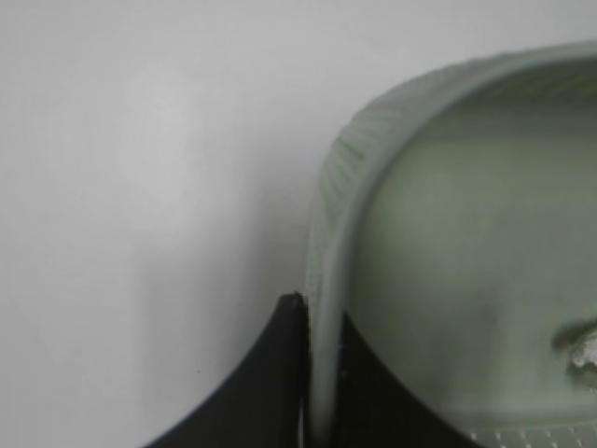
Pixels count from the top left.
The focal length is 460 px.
Find the real distance, not the image one, between the spot at [26, 402] and the spot at [74, 283]. No need to be exact.
About 0.06 metres.
I'd like the distance from the camera to the spot at [290, 154]. No need to be exact.
The spot at [290, 154] sits about 0.21 metres away.
From where this photo was taken, how far away is the spot at [257, 43]? No need to be exact.
Looks like 0.21 metres.
The spot at [26, 402] — depth? No need to be exact.
Roughly 0.21 metres.
